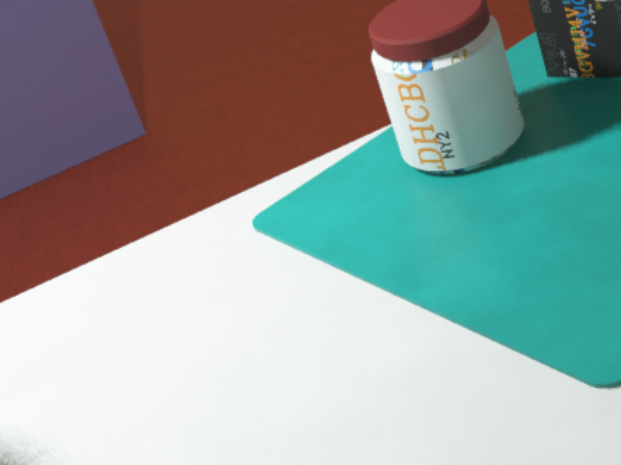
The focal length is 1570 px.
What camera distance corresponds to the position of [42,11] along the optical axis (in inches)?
114.95

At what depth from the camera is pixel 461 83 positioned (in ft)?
3.068

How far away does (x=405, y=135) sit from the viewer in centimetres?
96.9

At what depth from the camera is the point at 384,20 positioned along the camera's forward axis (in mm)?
961

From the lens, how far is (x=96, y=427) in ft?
2.832

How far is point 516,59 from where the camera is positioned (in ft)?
3.540

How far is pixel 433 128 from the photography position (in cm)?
95.1

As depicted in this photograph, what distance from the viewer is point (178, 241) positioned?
1.012 metres
